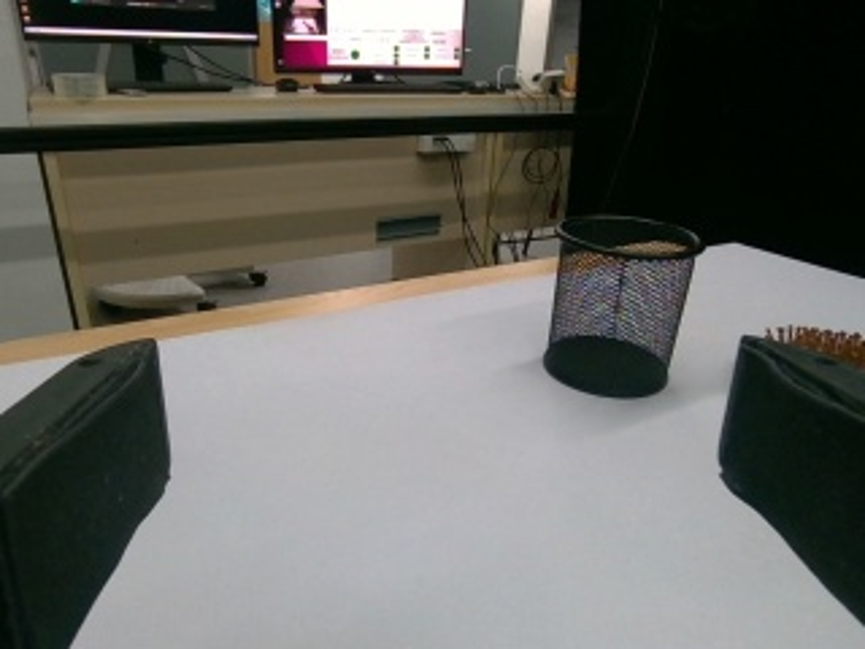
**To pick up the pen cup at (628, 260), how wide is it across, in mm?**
About 75 millimeters

